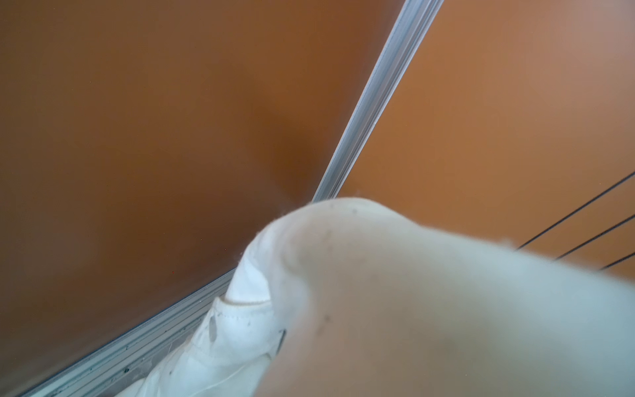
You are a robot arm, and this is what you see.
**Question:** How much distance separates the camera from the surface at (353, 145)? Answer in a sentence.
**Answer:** I'd estimate 0.50 metres.

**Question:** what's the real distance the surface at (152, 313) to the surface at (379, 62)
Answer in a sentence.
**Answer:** I'd say 0.59 metres.

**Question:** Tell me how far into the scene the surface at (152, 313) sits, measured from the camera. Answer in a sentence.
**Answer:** It's roughly 0.41 metres from the lens.

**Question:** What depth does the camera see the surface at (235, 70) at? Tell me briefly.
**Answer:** Looks like 0.24 metres.

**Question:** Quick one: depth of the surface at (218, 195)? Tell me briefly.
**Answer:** Close to 0.33 metres.

